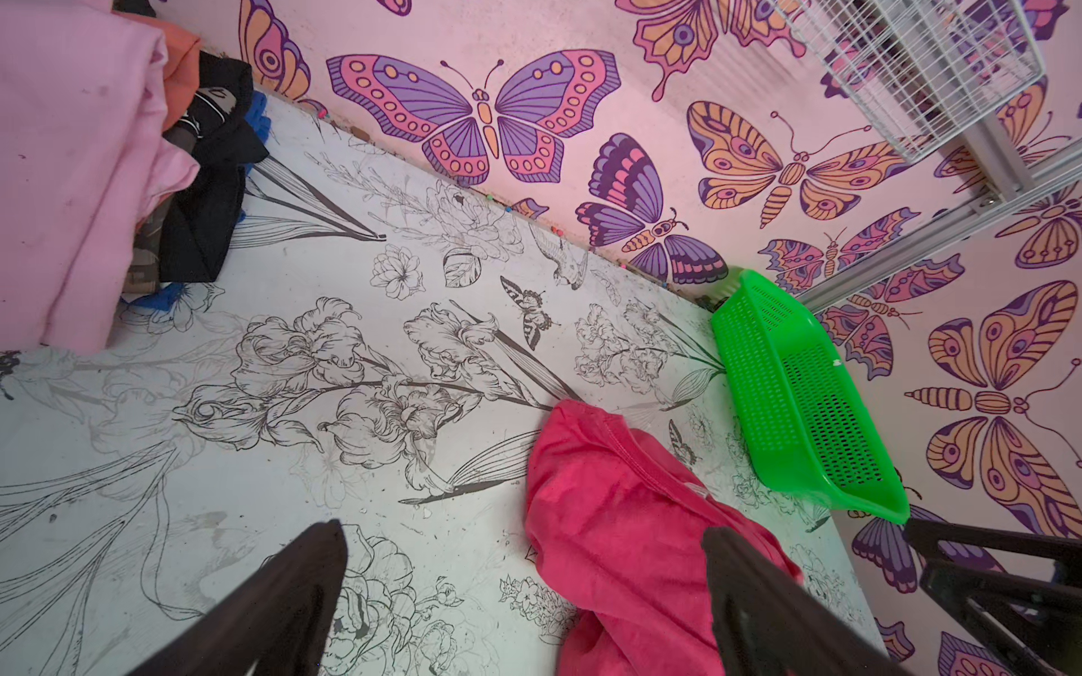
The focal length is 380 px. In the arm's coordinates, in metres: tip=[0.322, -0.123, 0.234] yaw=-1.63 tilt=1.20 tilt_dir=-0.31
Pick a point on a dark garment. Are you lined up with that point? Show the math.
Dark garment: pixel (204, 212)
Going straight down, the gripper lands at: (342, 605)
Gap right in the picture: about -0.166 m
Gap up in the picture: about 0.222 m
Picture right, in the arm's axes = (cos(yaw), sin(yaw)) = (cos(-1.63), sin(-1.63)) = (-0.059, -0.998)
Picture up, in the arm's axes = (-sin(yaw), cos(yaw)) = (0.998, -0.059)
Move = gap right * picture right + gap up * picture up = -0.166 * (-0.059, -0.998) + 0.222 * (0.998, -0.059) = (0.231, 0.153) m
Goal = tip + move = (0.322, -0.123) + (0.231, 0.153) = (0.553, 0.030) m
Distance to move = sqrt(0.231^2 + 0.153^2) = 0.277 m
Lined up (within 0.02 m)? 0.277 >= 0.02, so no
